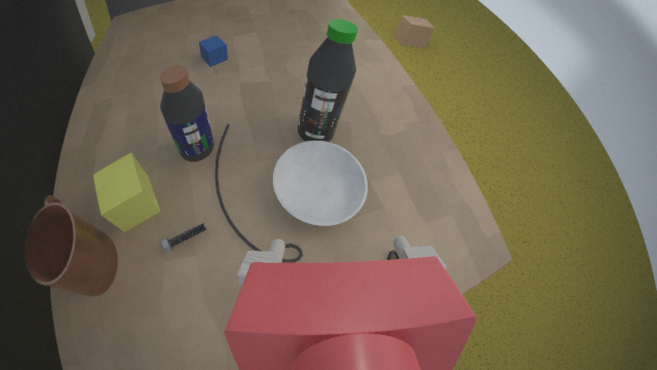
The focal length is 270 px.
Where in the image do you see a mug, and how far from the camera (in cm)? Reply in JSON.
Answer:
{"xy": [54, 250], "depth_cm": 18.6}

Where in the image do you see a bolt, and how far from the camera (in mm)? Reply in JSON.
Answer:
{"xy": [182, 237], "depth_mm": 260}

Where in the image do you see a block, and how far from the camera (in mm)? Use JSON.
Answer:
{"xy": [125, 193], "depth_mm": 223}

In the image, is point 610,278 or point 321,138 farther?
point 610,278

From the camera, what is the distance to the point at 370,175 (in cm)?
36.1

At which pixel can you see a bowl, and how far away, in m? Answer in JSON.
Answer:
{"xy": [319, 183], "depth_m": 0.335}

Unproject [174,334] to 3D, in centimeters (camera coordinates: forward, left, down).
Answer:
(21.9, 16.6, 16.0)

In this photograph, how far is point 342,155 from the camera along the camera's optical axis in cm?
34.5

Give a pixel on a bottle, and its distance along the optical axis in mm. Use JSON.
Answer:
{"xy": [327, 82], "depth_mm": 268}

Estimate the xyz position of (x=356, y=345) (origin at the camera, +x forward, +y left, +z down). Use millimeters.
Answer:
(69, -8, 48)

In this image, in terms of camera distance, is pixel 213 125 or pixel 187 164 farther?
pixel 213 125

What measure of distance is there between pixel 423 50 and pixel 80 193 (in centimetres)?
228.9

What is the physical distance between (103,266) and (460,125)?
1.782 meters

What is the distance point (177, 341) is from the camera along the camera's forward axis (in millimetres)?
217

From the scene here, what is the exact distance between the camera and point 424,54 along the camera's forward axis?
1870 millimetres

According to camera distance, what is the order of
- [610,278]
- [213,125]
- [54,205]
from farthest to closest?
[610,278] → [213,125] → [54,205]

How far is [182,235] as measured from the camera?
10.26 inches

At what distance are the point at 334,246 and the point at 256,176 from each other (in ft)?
0.426

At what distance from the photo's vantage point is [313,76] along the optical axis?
0.270 m

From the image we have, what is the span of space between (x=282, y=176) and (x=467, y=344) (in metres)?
1.141

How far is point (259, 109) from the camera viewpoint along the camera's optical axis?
0.378 m

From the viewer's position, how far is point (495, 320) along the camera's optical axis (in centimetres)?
98.0
